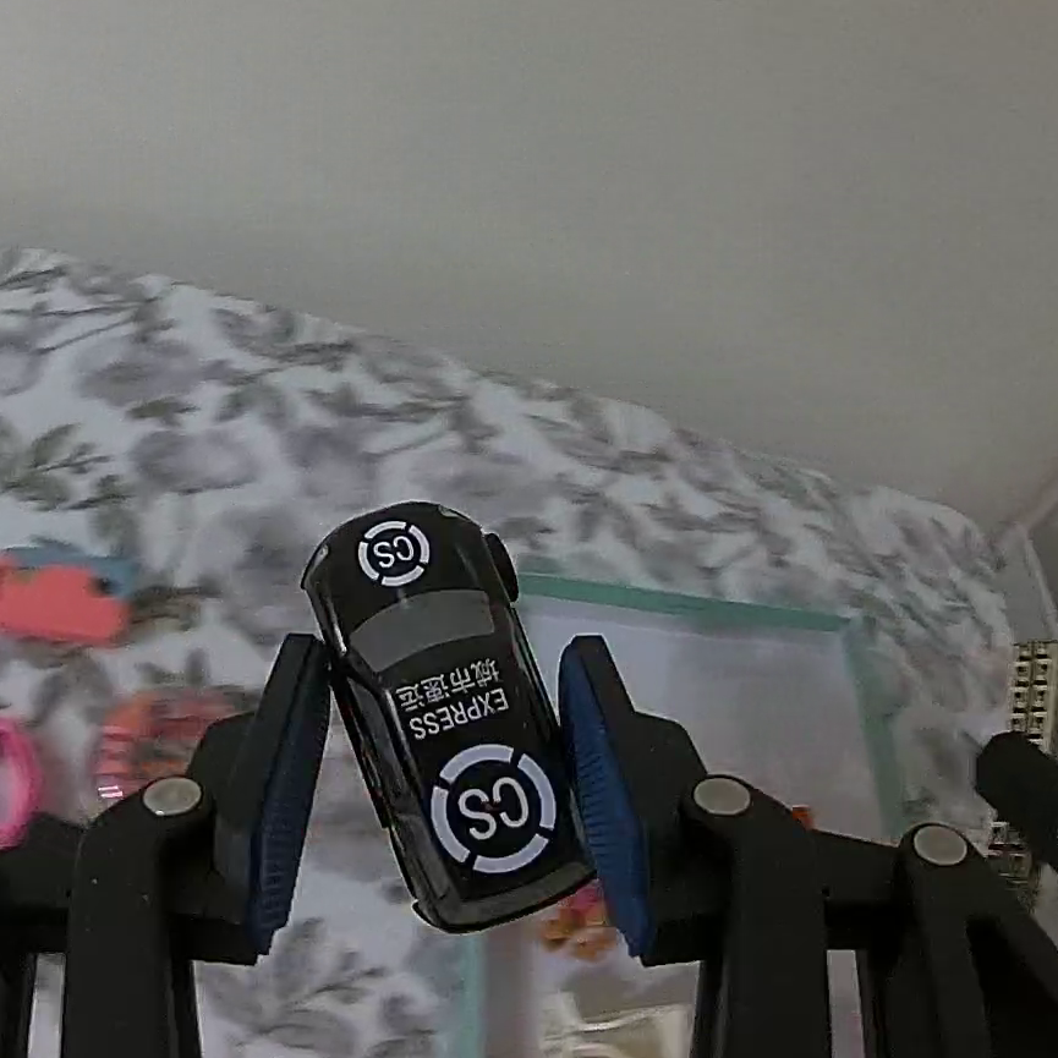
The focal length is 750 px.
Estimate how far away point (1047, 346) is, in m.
0.45
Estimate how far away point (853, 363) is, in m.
0.49
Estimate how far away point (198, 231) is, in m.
0.48
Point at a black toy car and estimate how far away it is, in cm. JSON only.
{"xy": [437, 681], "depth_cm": 10.8}
